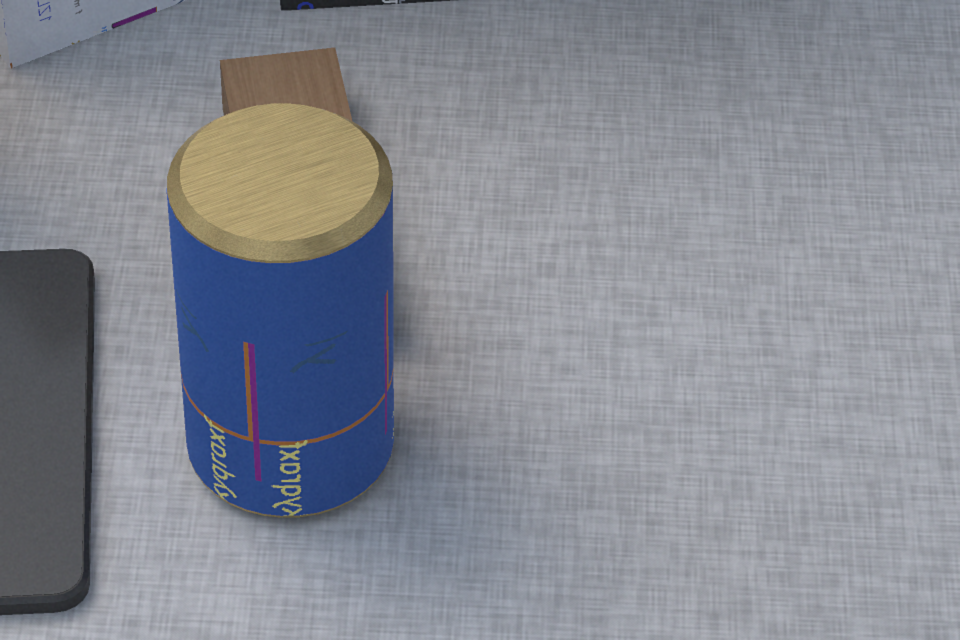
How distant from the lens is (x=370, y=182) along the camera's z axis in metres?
0.888

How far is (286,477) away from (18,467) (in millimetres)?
88

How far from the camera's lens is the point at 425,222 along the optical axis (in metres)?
1.051

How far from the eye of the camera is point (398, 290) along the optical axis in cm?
102.8

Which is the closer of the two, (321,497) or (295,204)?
(295,204)

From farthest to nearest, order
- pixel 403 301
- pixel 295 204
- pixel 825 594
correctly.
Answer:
1. pixel 403 301
2. pixel 825 594
3. pixel 295 204

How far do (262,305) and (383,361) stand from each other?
2.33 inches

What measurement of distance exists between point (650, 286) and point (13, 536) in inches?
9.20

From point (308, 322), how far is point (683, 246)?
19.6cm

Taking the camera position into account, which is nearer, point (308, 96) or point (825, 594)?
point (825, 594)

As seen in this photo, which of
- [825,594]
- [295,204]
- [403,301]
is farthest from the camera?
[403,301]

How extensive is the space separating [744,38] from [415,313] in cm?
18.4

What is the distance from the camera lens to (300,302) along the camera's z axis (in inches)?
34.83

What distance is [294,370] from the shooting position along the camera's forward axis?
905mm

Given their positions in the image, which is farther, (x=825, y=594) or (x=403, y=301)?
(x=403, y=301)

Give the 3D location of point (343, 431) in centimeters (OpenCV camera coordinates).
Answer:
(-4.2, 3.4, 93.3)

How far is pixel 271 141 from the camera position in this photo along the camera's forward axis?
900 millimetres

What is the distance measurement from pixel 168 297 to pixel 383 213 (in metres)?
0.159

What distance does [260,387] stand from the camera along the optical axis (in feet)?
2.989

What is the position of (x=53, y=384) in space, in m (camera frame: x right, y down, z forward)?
(-0.137, 0.021, 0.985)

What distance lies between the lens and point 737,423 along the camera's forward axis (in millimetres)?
990

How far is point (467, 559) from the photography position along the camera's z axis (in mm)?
949

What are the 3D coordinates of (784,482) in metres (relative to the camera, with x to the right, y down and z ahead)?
(0.097, 0.052, 0.973)
